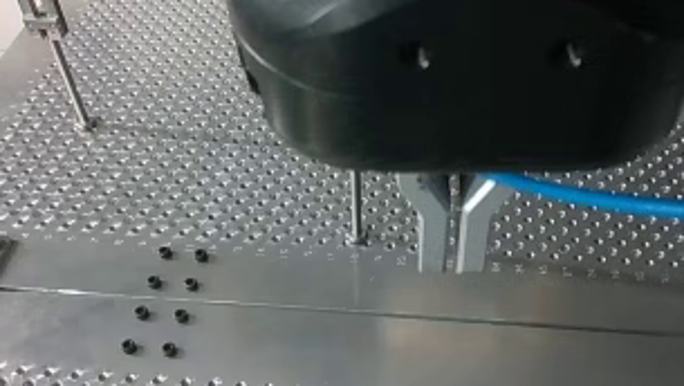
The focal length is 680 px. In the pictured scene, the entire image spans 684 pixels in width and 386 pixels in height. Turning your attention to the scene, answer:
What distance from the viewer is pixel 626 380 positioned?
48.8 centimetres

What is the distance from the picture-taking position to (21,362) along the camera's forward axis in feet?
1.71

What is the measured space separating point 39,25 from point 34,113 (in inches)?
5.13

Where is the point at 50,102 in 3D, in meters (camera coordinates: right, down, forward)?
(-0.296, -0.092, 0.731)

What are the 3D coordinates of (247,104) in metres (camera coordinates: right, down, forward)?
(-0.097, -0.092, 0.721)

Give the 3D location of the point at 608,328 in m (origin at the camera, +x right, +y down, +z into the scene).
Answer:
(0.210, 0.107, 0.519)

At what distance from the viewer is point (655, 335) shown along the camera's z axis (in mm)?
513

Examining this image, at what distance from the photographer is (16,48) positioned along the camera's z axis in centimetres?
79.7

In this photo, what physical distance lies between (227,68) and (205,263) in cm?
26.9

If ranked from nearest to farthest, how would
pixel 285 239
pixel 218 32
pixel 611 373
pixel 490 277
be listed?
pixel 611 373
pixel 490 277
pixel 285 239
pixel 218 32

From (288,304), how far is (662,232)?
33.3 cm

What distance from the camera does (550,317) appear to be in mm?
528

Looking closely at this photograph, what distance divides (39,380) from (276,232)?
8.31 inches

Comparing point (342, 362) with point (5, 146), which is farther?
point (5, 146)

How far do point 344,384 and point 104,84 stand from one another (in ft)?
1.43

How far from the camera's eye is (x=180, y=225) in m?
0.61

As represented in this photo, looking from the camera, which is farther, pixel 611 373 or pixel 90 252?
pixel 90 252

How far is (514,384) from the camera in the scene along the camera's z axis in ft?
1.61

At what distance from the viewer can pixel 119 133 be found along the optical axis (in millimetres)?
695

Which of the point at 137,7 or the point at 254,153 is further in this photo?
the point at 137,7

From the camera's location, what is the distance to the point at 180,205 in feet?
2.06

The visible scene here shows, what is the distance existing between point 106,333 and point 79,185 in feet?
0.56

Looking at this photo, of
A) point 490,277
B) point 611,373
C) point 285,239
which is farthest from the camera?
point 285,239
